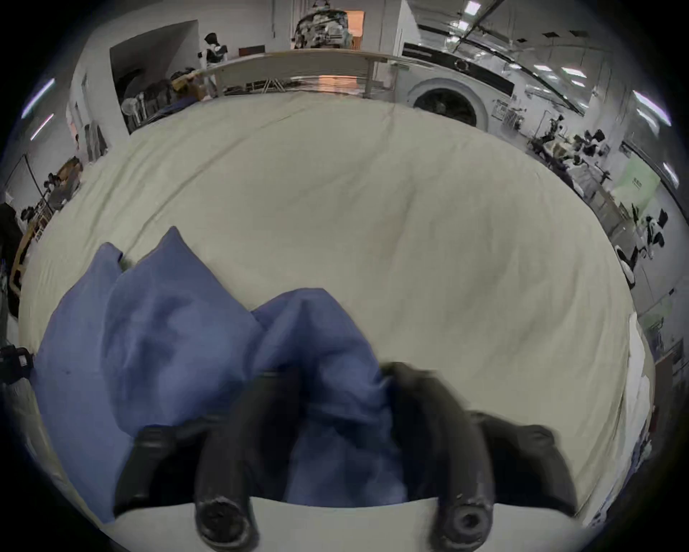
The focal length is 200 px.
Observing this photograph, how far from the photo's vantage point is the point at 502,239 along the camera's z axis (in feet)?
0.504

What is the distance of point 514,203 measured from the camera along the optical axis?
7.58 inches

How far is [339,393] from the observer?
73 mm

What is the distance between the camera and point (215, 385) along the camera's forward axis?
0.233ft

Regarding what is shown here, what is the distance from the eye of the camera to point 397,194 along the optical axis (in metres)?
0.170

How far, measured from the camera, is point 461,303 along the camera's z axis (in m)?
0.120

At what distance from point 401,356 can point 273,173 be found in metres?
0.193

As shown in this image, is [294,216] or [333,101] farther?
[333,101]

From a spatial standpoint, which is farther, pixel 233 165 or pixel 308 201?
pixel 233 165

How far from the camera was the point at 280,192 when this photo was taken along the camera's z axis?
0.163 metres

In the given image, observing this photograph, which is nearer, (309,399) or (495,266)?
(309,399)

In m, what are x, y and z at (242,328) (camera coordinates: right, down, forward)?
(-0.046, 0.024, 0.083)

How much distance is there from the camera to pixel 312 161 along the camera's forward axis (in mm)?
193

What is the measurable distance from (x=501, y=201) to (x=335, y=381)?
0.850ft

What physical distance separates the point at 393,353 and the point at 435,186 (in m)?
0.170

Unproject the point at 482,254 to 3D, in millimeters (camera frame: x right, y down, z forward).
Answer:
(113, -18, 142)

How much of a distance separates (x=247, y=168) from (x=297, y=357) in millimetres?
202

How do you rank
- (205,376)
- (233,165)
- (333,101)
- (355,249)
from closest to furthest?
(205,376) → (355,249) → (233,165) → (333,101)

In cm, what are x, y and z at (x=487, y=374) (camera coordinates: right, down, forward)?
(8.8, 6.0, 9.6)

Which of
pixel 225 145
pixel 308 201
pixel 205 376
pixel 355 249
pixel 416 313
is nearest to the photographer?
pixel 205 376

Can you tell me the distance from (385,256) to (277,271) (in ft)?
0.235

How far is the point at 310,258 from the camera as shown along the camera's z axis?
0.428ft

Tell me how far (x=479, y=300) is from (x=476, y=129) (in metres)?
0.593
